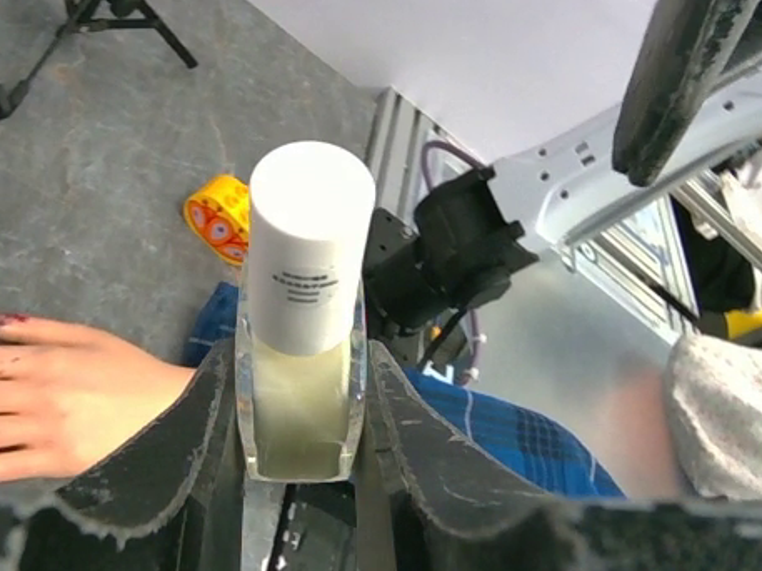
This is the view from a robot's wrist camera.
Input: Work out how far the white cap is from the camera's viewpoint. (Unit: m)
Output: 0.087 m
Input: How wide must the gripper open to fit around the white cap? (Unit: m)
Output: 0.015 m
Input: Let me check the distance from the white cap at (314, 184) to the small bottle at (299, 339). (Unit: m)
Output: 0.025 m
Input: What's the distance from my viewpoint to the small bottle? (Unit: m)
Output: 0.102 m
